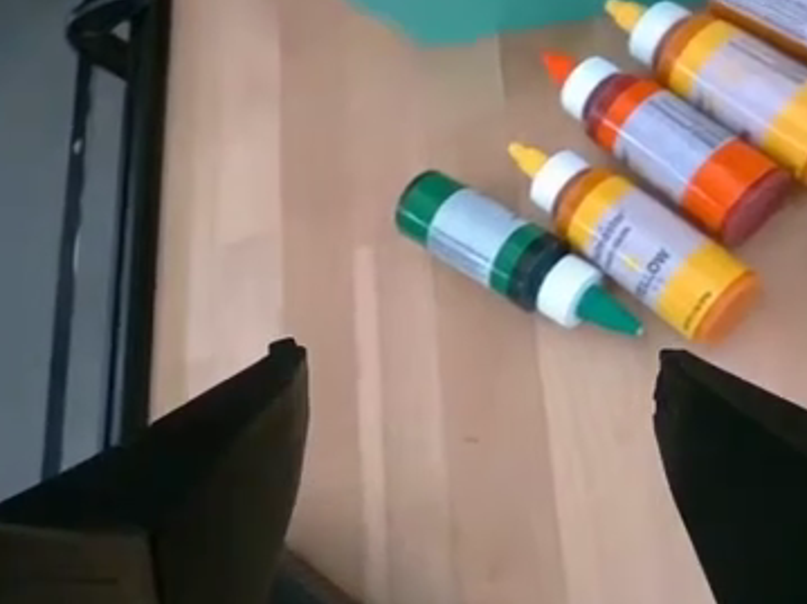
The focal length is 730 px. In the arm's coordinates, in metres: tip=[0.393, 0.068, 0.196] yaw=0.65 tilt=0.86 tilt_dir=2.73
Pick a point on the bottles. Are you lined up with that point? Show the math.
Bottles: pixel (673, 156)
Going straight down, the gripper lands at: (709, 472)
Offset right in the image ≈ 0.010 m (measured in the arm's xy plane; from this camera angle, the point appears left of the landing spot)
Offset up in the image ≈ 0.116 m
Image right, in the arm's axes = (cos(yaw), sin(yaw)) = (cos(0.65), sin(0.65)) = (0.796, 0.605)
Image up, in the arm's axes = (-sin(yaw), cos(yaw)) = (-0.605, 0.796)
Move = offset right × image right + offset up × image up = 0.010 × (0.796, 0.605) + 0.116 × (-0.605, 0.796) = (-0.062, 0.098) m
Goal = tip + move = (0.393, 0.068) + (-0.062, 0.098) = (0.331, 0.166) m
Length of the move = √((-0.062)² + 0.098²) = 0.116 m
Lined up (within 0.02 m)? 0.116 ≥ 0.02, so no
